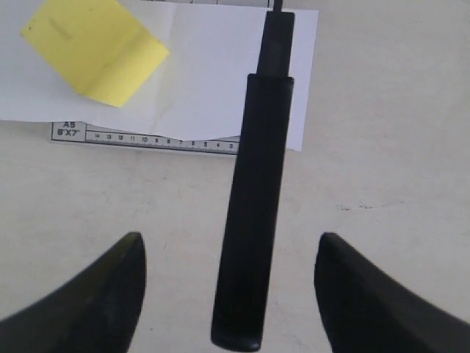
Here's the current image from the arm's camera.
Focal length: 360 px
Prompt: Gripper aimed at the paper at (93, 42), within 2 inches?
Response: no

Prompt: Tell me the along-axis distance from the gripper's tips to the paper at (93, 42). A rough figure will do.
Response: About 6 inches.

